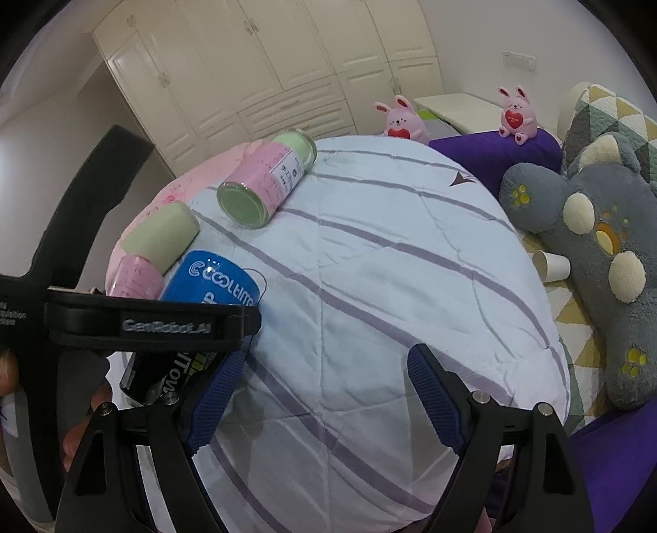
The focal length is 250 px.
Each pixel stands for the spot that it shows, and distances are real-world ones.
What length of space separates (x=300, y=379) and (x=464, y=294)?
11.0 cm

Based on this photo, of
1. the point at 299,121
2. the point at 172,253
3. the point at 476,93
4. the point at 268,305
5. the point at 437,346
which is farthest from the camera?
the point at 299,121

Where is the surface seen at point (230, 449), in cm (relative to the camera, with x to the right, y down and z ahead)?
(-5.7, 10.3, 12.2)

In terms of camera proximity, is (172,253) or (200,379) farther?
(172,253)

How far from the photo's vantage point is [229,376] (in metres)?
0.10

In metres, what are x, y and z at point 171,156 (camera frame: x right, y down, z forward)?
(-1.347, -1.097, 1.734)

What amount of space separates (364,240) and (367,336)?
8.3 cm

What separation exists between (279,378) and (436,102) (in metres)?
1.58

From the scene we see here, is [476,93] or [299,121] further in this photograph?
[299,121]

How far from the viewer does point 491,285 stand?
0.13m

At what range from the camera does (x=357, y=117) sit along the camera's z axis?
161.7 centimetres

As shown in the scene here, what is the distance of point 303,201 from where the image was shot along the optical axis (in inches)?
10.55

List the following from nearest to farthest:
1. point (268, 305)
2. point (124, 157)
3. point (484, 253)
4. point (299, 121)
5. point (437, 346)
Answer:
point (124, 157) < point (437, 346) < point (484, 253) < point (268, 305) < point (299, 121)

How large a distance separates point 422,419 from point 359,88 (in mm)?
1997

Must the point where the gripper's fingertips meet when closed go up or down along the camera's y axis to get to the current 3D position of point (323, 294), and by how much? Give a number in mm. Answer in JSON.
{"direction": "up", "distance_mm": 28}

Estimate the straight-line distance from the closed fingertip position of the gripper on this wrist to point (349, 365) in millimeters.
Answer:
18

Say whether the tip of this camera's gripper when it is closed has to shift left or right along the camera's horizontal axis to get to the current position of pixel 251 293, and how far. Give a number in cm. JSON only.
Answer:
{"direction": "left", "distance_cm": 5.0}

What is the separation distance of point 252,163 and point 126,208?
308.7 centimetres

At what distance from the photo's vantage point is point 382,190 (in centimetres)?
23.2

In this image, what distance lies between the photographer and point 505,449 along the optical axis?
81 mm

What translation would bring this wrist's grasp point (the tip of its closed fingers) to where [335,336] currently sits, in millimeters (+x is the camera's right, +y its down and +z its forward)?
(6, -3, 21)

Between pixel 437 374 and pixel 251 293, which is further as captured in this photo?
pixel 251 293

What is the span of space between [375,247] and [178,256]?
0.857 feet

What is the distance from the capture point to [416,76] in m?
1.32

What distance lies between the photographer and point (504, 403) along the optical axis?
9.3 centimetres

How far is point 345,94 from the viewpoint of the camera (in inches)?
58.26

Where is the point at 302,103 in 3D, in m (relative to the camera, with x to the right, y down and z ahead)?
(-0.160, -1.312, 1.525)
